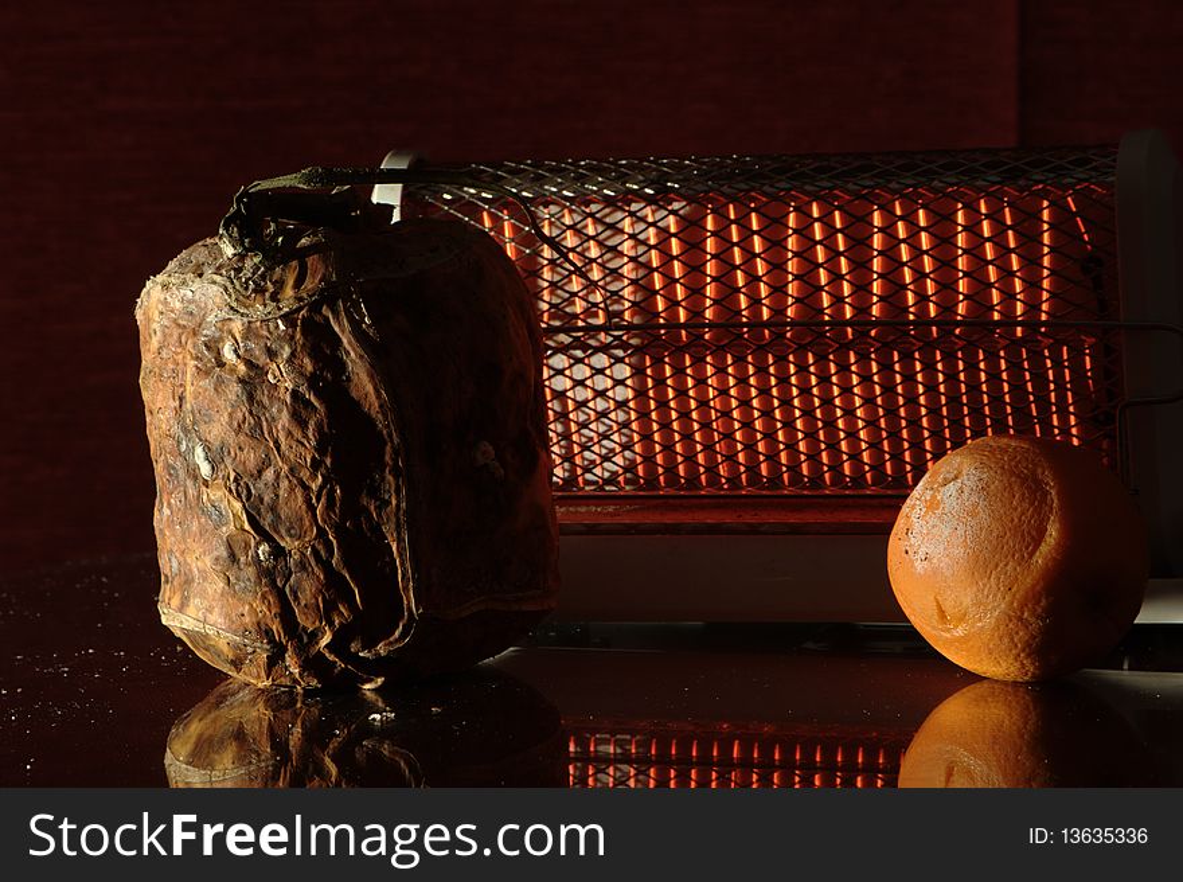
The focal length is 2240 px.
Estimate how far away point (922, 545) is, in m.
0.66
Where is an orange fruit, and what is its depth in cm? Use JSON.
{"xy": [1019, 557], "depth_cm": 64.5}
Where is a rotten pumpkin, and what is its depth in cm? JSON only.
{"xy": [346, 445], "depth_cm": 64.6}
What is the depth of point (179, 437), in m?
0.66
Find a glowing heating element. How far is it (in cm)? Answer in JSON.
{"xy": [813, 315], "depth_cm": 74.9}
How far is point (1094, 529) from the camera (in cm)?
64.9
